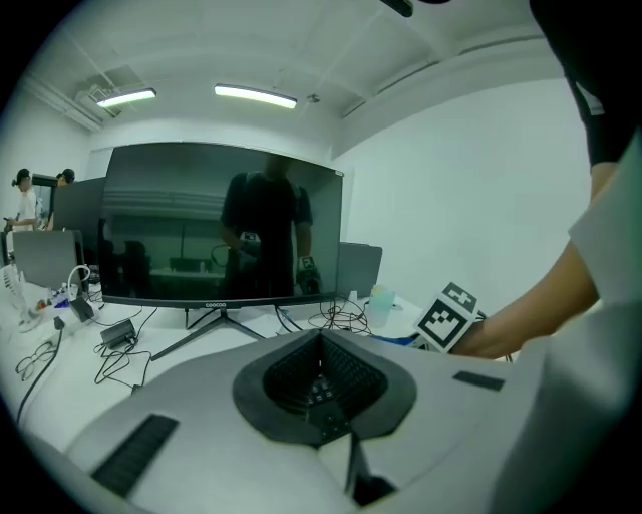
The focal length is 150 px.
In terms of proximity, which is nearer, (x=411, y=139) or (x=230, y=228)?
(x=230, y=228)

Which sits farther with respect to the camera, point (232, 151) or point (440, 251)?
point (440, 251)

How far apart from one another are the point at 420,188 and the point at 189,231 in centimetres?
166.7

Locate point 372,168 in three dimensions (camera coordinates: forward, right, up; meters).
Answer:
(1.793, 0.683, 1.168)

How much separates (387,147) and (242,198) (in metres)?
2.032

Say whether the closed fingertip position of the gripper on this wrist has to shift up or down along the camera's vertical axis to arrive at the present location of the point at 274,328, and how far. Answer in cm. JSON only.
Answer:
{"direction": "down", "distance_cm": 13.2}

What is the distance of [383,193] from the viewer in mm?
1633

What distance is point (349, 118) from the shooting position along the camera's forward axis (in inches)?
90.63

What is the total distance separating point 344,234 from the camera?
2291 mm

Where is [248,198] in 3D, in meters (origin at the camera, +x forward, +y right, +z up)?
(0.296, -0.157, 0.124)

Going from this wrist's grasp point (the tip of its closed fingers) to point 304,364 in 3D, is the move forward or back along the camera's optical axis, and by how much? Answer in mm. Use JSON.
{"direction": "back", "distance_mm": 25}

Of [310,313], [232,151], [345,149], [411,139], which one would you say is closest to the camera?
[232,151]

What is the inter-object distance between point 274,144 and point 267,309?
9.832ft

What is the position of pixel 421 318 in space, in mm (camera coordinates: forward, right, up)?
(183, 143, -89)

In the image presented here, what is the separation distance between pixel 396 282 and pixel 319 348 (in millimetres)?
1534

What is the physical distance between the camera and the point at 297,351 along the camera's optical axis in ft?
0.258

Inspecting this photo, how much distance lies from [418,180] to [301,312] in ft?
5.131

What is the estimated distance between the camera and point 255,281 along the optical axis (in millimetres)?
322

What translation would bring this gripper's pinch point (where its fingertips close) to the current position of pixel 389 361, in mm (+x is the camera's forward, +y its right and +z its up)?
(-48, 26, 1)

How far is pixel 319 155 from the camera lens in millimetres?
2688

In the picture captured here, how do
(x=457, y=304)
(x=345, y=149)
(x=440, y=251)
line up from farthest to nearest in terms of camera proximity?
(x=345, y=149) → (x=440, y=251) → (x=457, y=304)

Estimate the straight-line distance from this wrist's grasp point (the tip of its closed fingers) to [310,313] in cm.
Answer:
42.2

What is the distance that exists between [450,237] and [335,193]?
115.7 cm

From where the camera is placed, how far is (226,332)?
0.342 m

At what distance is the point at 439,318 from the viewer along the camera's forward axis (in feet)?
0.540

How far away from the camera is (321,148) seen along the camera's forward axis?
2661 mm

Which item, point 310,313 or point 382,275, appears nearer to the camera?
point 310,313
